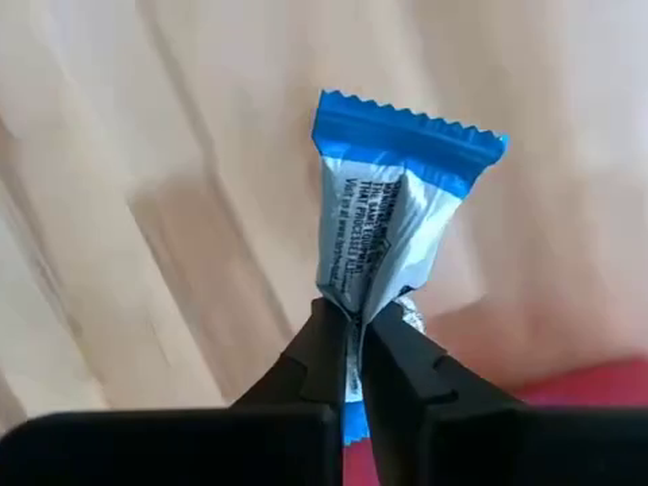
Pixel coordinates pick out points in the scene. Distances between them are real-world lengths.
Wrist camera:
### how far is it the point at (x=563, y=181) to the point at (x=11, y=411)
0.27 m or so.

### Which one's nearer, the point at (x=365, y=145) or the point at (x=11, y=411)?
The point at (x=365, y=145).

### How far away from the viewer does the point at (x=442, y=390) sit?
0.06 m or so.

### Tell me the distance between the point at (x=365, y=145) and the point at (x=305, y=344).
Somewhere around 0.04 m.

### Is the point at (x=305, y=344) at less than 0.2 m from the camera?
Yes

